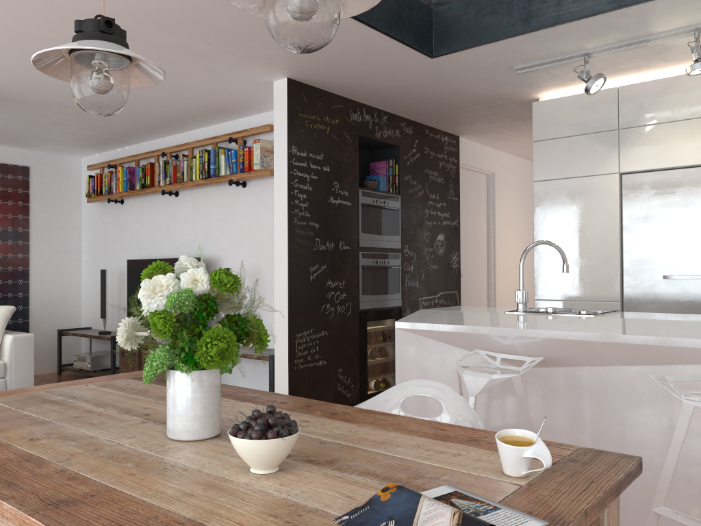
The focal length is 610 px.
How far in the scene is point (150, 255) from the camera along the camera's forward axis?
6303mm

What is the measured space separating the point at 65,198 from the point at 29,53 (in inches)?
141

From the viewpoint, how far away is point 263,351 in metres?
4.96

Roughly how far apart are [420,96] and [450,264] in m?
1.87

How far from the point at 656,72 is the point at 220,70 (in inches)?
119

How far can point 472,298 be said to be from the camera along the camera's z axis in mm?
6564

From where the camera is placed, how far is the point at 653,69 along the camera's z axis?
164 inches

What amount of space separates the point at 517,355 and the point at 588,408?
38cm

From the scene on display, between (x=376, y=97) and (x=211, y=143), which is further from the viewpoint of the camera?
(x=211, y=143)

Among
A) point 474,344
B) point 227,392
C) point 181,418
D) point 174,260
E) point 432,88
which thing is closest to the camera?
point 181,418

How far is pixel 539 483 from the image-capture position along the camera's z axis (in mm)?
1144

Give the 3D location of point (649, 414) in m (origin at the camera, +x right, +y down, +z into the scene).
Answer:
(1.22, 0.62, 2.47)

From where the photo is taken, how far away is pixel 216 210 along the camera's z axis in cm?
562

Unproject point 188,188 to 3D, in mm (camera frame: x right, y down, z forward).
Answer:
(-1514, -701, 5678)

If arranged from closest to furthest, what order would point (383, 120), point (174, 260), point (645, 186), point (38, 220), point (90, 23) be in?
1. point (90, 23)
2. point (645, 186)
3. point (383, 120)
4. point (174, 260)
5. point (38, 220)

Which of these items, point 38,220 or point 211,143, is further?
point 38,220

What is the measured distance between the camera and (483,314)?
3.33m

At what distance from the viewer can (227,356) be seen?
4.63ft

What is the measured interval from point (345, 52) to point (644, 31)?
175cm

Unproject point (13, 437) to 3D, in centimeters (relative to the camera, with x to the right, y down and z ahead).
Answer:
(-82, 43, 148)

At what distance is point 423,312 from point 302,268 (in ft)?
3.86

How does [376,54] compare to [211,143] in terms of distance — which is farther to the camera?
[211,143]

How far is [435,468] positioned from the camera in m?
1.24
